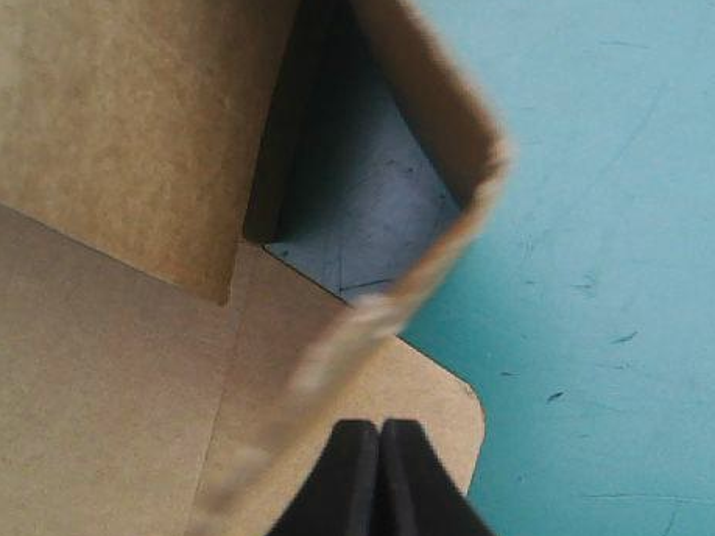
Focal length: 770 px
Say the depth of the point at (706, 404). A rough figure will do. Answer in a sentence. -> Measured from the camera, the point at (706, 404) is 271 millimetres away.
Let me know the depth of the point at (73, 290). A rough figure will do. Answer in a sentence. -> Relative to the camera, the point at (73, 290) sits at a depth of 292 millimetres.
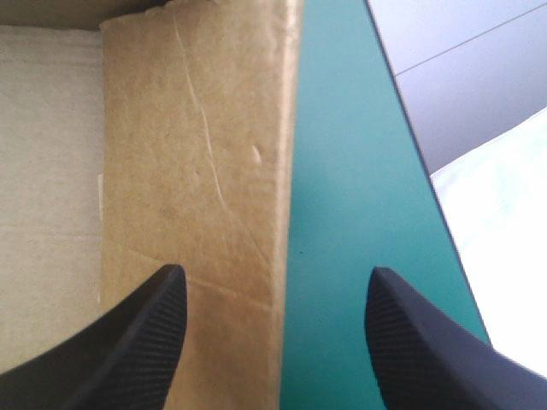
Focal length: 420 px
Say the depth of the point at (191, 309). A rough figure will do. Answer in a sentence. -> Measured from the camera, the point at (191, 309) is 139 millimetres away.
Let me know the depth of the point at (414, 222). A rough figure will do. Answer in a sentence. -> Relative to the camera, the point at (414, 222) sits at a depth of 221 millimetres.
